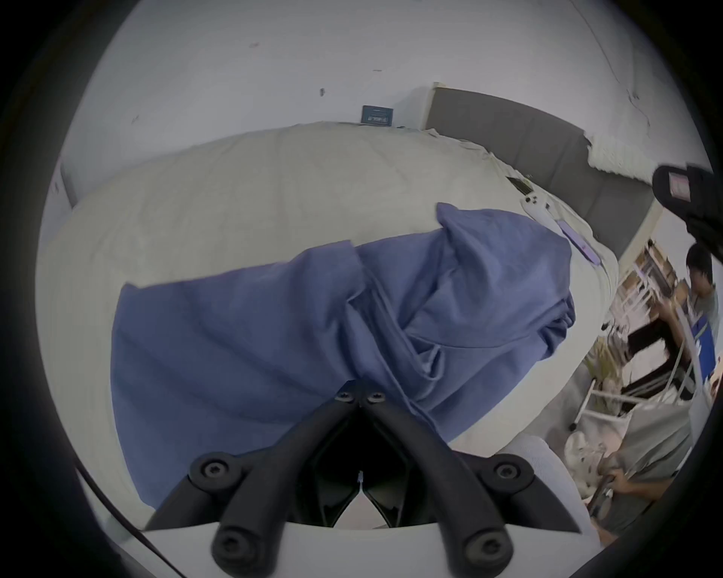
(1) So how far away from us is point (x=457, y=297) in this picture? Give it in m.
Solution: 0.135 meters
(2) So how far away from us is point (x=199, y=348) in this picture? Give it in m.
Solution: 0.111 meters
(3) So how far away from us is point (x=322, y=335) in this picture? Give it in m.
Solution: 0.121 meters
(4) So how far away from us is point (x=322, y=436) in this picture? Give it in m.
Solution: 0.062 meters
